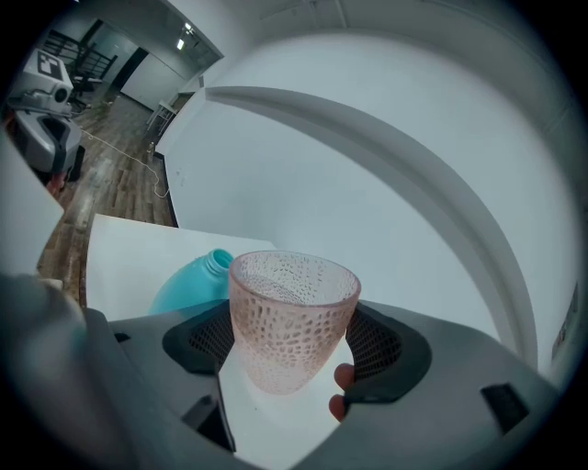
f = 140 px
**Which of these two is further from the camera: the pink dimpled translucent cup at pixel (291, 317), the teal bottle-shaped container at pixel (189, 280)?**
the teal bottle-shaped container

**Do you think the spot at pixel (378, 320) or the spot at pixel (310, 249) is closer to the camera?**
the spot at pixel (378, 320)

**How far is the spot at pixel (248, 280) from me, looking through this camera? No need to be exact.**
0.09 m

